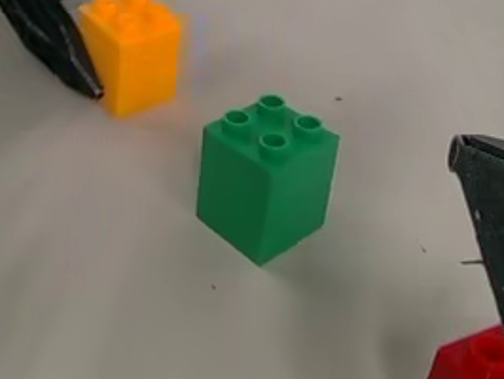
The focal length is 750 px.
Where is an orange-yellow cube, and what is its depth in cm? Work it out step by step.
Pixel: (131, 33)
Edge pixels: (93, 62), (181, 34)
Apparent size = sqrt((181 - 93)^2 + (62 - 34)^2) = 92 px
True size: about 3.8 cm
Depth = focal length * true size / apparent size = 750 * 3.8 / 92 = 31.0 cm
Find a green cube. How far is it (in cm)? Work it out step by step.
Pixel: (266, 156)
Edge pixels: (200, 167), (329, 191)
Apparent size = sqrt((329 - 200)^2 + (191 - 167)^2) = 131 px
True size: about 4.3 cm
Depth = focal length * true size / apparent size = 750 * 4.3 / 131 = 24.6 cm
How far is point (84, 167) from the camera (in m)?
0.279
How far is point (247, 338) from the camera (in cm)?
21.4
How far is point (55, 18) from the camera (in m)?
0.322
